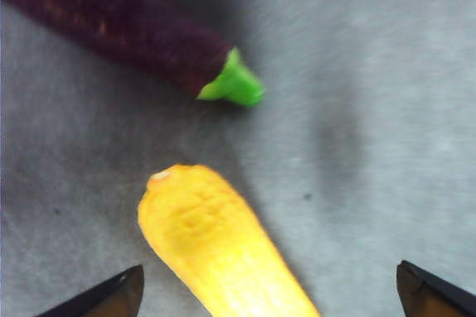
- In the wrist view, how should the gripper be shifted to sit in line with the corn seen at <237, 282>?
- Move the gripper 1.4 centimetres to the left and 1.4 centimetres down.
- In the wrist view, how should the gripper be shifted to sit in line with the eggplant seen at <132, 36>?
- Move the gripper 5.7 centimetres to the left and 8.0 centimetres up.
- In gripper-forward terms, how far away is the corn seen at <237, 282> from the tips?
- The corn seen at <237, 282>: 1.7 centimetres.
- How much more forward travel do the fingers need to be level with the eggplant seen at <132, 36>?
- Around 5.2 centimetres to go.
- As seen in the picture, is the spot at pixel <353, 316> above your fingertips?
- No.
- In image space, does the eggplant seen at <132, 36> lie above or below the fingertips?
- In the picture, the eggplant seen at <132, 36> is above the fingertips.
